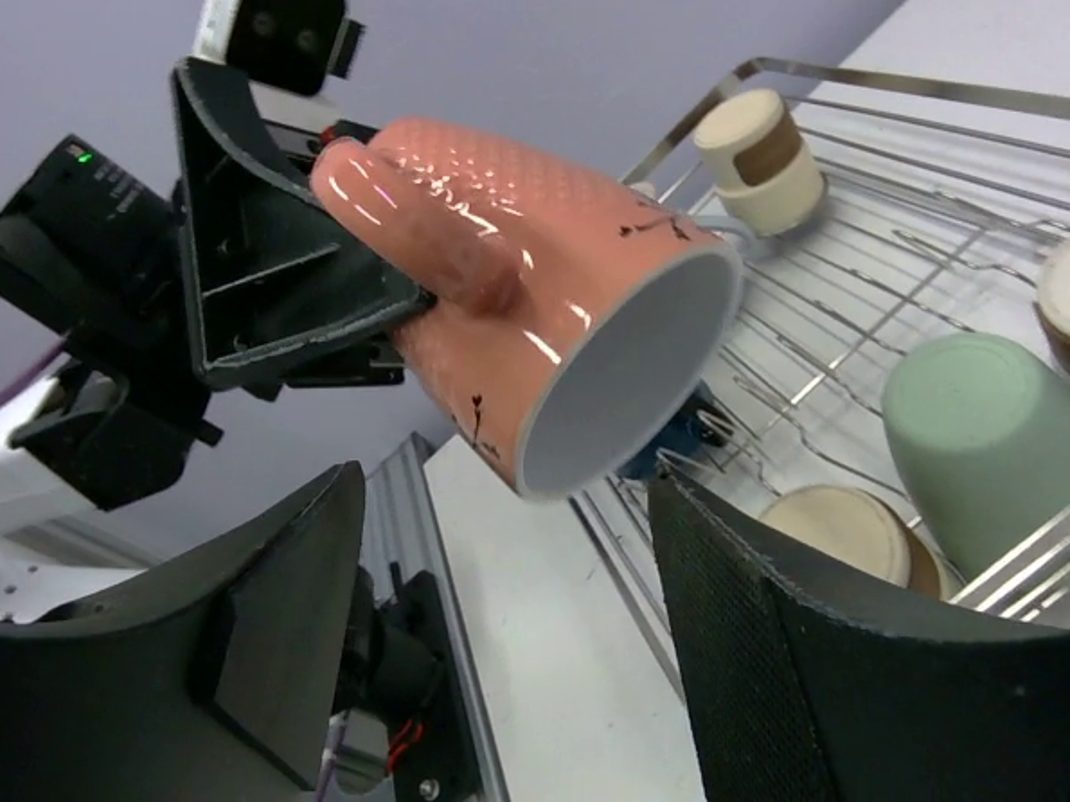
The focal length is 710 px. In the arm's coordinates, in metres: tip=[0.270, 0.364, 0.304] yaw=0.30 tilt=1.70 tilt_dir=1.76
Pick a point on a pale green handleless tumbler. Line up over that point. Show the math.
Pale green handleless tumbler: pixel (980, 425)
Spot straight below the gripper: below the picture
Error right in the picture ≈ 0.087 m
Error up in the picture ≈ 0.074 m
Picture right, in the arm's axes = (cos(yaw), sin(yaw)) = (cos(0.30), sin(0.30)) = (0.955, 0.296)
Picture up, in the arm's axes = (-sin(yaw), cos(yaw)) = (-0.296, 0.955)
Move = error right × picture right + error up × picture up = 0.087 × (0.955, 0.296) + 0.074 × (-0.296, 0.955) = (0.061, 0.096) m
New position = tip + move = (0.270, 0.364) + (0.061, 0.096) = (0.331, 0.460) m
Distance to move = √(0.061² + 0.096²) = 0.114 m
Lined up already (within 0.02 m)? 0.114 ≥ 0.02, so no
